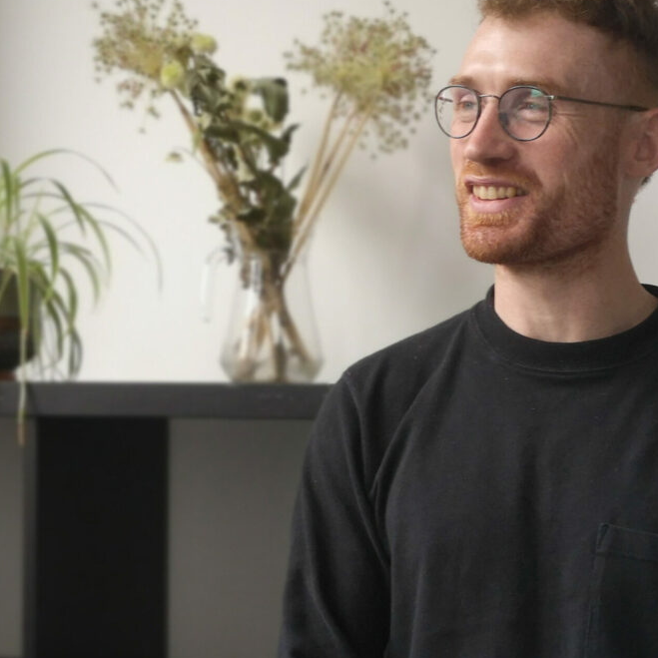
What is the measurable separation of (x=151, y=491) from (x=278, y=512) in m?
0.22

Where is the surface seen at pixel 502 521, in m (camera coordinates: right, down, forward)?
(0.19, 0.21, 1.39)

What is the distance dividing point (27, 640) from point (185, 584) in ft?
1.25

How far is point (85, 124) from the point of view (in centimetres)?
221

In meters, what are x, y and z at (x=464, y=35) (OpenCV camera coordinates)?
(0.22, -0.47, 2.03)

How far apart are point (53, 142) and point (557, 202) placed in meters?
1.13

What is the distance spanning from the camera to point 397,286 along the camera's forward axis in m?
2.08

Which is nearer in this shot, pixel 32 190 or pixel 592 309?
pixel 592 309

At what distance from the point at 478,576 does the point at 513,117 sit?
1.66 ft

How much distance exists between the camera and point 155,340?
2.19 m

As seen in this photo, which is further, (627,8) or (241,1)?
(241,1)

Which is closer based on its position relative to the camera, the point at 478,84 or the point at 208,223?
the point at 478,84

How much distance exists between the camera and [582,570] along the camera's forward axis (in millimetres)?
1349

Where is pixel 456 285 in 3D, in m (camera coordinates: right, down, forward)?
(0.21, -0.07, 2.05)

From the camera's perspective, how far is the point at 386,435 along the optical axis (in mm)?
1494

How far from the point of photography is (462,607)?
1.39m

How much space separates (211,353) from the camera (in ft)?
7.11

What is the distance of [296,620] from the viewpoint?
1478mm

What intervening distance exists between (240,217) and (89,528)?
538 mm

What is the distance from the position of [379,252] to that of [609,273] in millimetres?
701

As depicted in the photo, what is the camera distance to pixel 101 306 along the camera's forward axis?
2212mm
